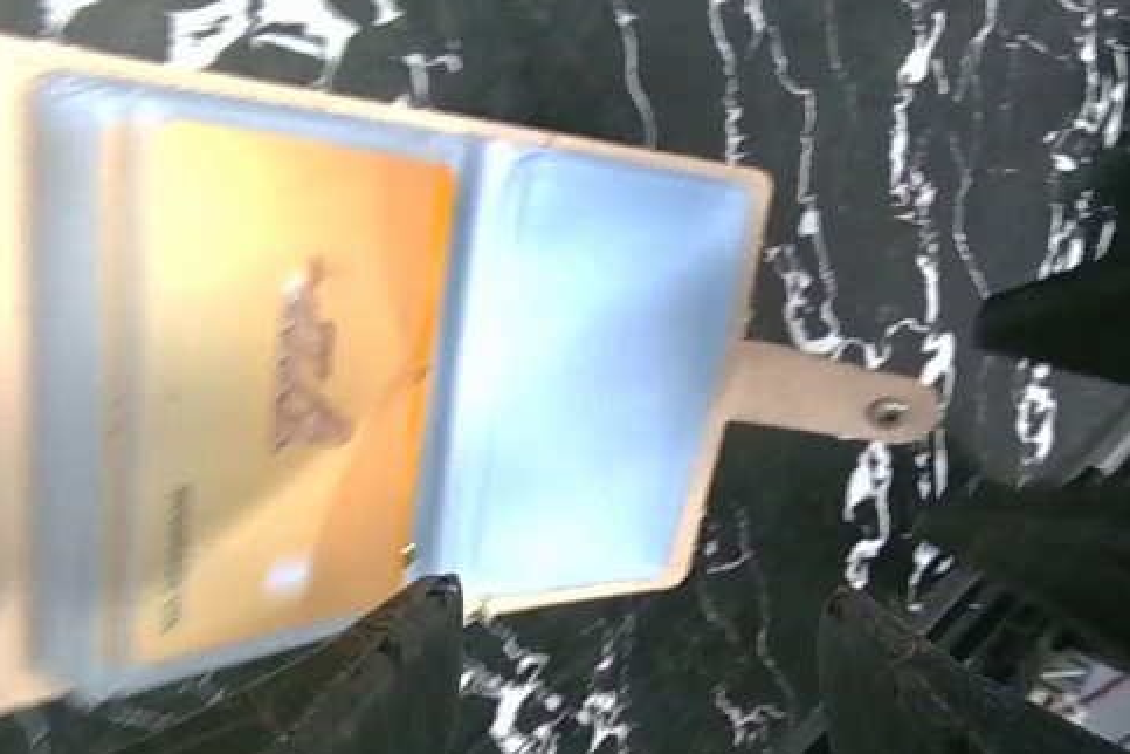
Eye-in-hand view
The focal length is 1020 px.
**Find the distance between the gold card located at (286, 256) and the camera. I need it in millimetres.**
~162 millimetres

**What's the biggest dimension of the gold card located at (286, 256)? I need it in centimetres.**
~8.5 centimetres

